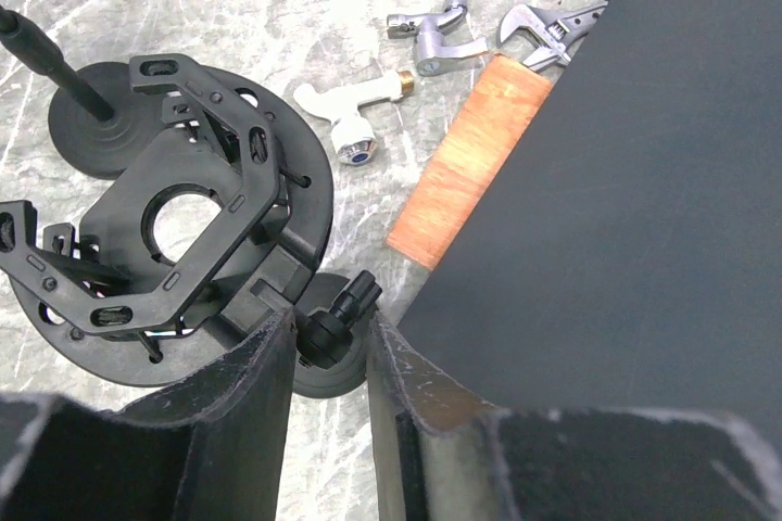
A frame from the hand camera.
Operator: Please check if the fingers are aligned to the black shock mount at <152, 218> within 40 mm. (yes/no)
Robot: No.
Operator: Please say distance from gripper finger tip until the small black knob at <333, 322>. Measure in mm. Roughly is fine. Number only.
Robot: 5
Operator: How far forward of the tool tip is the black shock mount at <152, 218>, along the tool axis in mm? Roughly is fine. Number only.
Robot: 45
